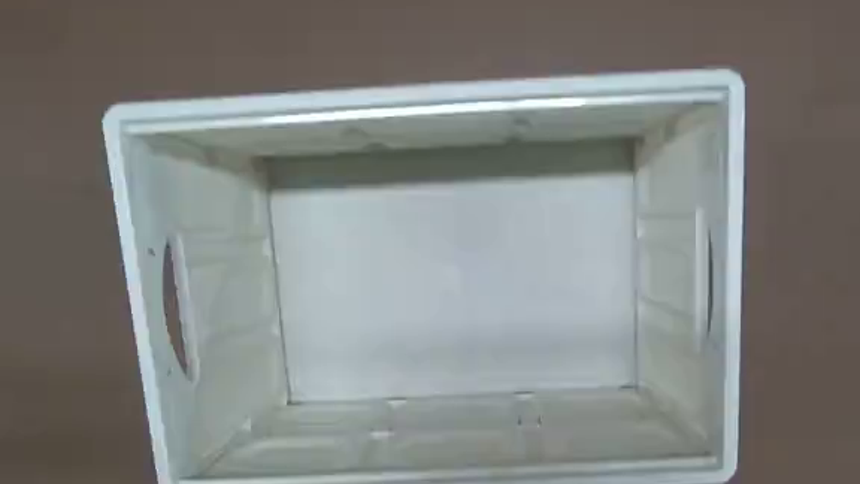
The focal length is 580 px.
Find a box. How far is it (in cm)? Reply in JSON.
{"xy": [442, 289], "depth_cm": 58.3}
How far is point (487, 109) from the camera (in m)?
0.38
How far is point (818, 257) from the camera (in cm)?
60.3
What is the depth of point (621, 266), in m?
0.58
